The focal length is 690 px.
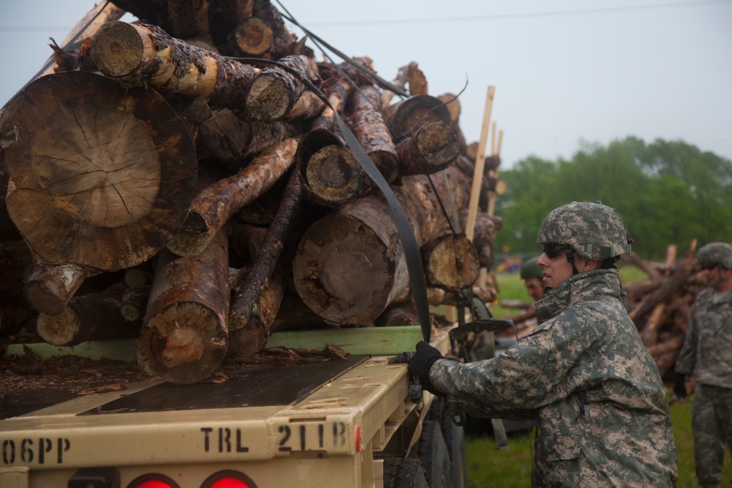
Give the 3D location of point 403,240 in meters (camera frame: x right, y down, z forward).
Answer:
(0.18, -0.02, 3.24)

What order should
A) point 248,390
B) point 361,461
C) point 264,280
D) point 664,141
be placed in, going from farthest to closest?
point 664,141
point 264,280
point 248,390
point 361,461

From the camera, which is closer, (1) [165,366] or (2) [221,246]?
(1) [165,366]

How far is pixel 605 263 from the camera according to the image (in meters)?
3.07

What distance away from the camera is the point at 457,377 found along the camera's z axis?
2863 mm

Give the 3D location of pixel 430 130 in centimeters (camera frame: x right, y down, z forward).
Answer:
(36, -64, 387)

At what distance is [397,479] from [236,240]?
151cm

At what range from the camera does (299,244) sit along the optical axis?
3.46 metres

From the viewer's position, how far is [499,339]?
852cm

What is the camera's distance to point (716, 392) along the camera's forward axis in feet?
21.1

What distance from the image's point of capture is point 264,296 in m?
3.23

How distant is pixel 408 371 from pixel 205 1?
7.41ft

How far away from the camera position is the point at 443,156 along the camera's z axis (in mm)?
3885

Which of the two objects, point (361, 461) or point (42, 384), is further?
point (42, 384)

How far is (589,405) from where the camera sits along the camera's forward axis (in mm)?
2756

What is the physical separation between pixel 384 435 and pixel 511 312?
19.6 meters

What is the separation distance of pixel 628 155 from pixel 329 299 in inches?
2762

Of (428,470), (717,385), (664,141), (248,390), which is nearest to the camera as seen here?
(248,390)

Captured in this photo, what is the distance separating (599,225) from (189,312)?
5.87 ft

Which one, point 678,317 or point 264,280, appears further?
point 678,317

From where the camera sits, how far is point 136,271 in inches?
129

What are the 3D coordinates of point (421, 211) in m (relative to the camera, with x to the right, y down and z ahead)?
(0.36, -0.21, 4.43)

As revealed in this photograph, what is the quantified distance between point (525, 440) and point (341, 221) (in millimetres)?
6100
